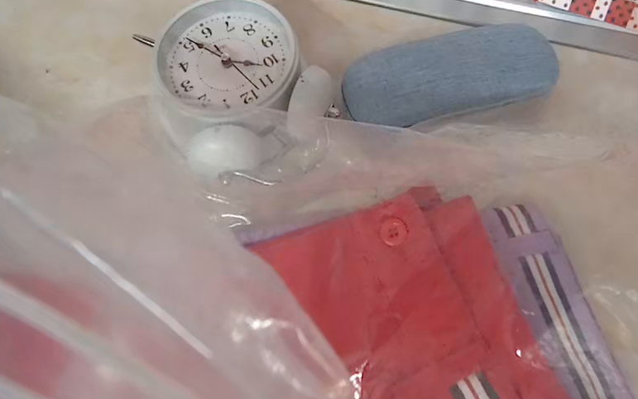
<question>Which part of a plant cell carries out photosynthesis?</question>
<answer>The chloroplast</answer>
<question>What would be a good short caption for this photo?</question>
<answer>Clock, blue case and bagged fabric items</answer>
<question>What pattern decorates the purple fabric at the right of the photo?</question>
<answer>It has a band of dark and light stripes running along it.</answer>
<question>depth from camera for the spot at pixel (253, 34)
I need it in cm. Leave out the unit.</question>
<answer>41.0</answer>
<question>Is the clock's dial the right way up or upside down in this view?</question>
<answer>Roughly upside down</answer>
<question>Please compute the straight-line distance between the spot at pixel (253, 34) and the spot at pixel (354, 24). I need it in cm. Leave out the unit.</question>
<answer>11.7</answer>
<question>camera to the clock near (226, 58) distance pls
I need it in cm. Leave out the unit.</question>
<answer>40.3</answer>
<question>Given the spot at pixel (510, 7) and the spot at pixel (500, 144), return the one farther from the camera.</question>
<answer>spot at pixel (510, 7)</answer>
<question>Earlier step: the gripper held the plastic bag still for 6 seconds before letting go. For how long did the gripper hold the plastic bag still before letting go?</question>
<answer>It held the bag still for 6 seconds.</answer>
